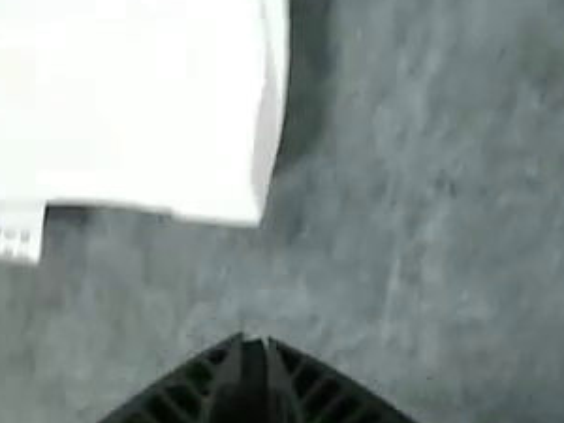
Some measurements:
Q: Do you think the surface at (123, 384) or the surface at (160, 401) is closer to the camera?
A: the surface at (160, 401)
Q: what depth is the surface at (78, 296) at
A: about 215 mm
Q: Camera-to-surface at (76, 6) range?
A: about 193 mm
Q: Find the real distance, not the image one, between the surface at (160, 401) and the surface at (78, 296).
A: about 106 mm
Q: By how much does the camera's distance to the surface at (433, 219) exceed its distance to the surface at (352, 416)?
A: about 91 mm
